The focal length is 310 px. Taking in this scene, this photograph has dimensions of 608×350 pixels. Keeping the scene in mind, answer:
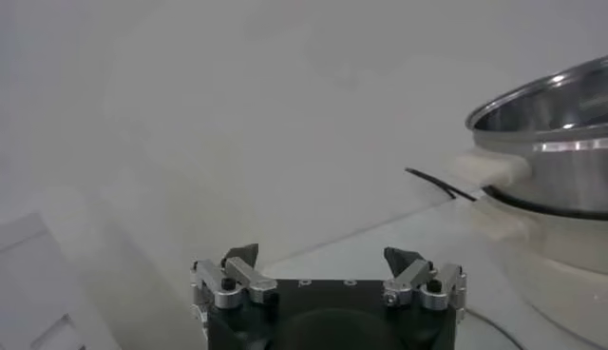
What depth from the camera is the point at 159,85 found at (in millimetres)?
621

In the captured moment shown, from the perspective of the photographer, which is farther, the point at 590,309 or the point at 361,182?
the point at 361,182

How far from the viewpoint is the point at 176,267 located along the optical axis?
730 mm

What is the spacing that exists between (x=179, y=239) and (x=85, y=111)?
0.33 m

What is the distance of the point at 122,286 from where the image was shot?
75.0 centimetres

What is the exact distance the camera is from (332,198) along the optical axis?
67.9cm

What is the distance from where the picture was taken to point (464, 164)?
321mm

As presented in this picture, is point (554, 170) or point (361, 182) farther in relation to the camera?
point (361, 182)

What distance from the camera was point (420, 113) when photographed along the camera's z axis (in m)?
0.63

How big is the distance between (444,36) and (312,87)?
27.1 centimetres

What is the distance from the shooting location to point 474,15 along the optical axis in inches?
23.13

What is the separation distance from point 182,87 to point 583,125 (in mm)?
652

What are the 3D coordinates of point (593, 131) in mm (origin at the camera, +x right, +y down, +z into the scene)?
(208, -32, 223)

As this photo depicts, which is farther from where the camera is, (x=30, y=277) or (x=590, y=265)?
(x=30, y=277)

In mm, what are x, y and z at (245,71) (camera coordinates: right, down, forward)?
(-118, -205, 613)

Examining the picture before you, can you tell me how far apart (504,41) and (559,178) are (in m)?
0.47

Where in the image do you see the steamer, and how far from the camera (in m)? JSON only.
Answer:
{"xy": [550, 162], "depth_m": 0.252}

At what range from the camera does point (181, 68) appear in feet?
2.01
